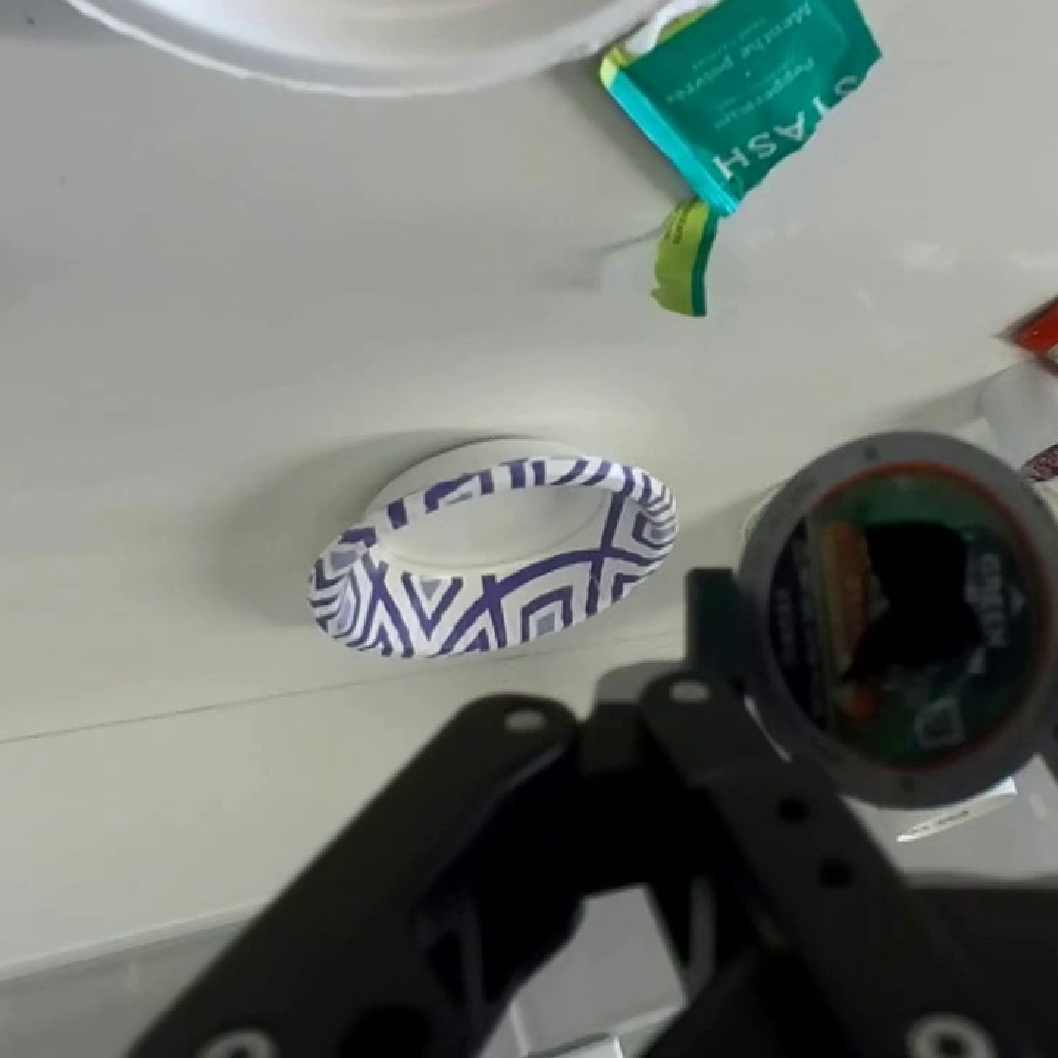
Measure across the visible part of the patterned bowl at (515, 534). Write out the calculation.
Physical span ≈ 14.0 cm
Edge pixels: (310, 605), (664, 487)
Span in pixels = sqrt((664 - 310)^2 + (605 - 487)^2) = 373 px
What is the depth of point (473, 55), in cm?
20.5
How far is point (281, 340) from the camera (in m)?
0.331
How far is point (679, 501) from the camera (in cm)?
50.2
